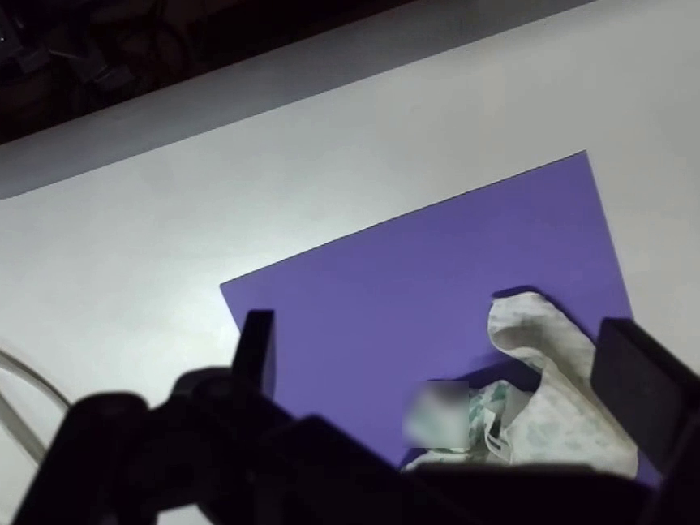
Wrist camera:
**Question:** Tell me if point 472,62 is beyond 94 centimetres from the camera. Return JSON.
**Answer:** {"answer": false}

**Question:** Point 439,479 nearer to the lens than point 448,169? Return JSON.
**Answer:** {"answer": true}

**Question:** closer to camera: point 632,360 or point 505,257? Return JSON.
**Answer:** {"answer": "point 632,360"}

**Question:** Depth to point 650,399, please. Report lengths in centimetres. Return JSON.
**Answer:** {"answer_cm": 13.6}

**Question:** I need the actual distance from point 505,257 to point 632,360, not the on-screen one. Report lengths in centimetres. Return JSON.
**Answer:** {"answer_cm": 26.5}

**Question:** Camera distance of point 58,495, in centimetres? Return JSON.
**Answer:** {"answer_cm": 8.4}

